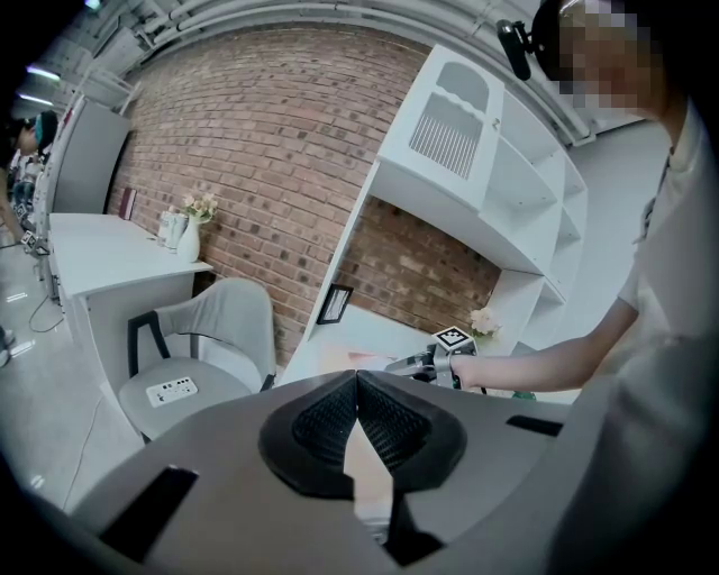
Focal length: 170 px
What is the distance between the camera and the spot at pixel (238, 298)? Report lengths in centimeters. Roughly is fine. approximately 58 cm
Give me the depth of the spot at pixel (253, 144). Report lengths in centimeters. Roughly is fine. approximately 58 cm
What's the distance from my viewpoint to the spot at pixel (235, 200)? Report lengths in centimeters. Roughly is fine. approximately 63 cm
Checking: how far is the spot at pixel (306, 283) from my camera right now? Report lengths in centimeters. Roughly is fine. approximately 72 cm
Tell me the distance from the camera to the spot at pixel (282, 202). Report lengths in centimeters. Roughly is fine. approximately 65 cm
